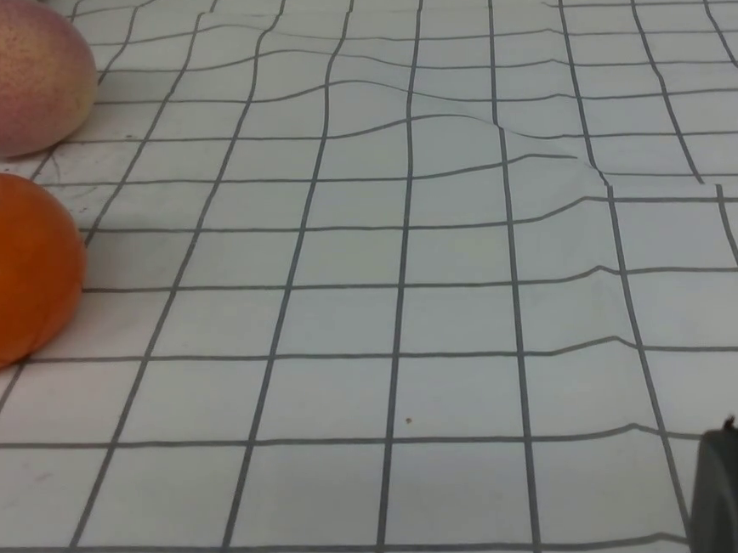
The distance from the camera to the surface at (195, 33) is 21.0 inches.
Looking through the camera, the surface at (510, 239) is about 13.5 inches away.
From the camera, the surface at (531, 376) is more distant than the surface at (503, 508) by 1.6 inches.
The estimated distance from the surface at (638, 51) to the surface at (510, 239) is 8.2 inches.
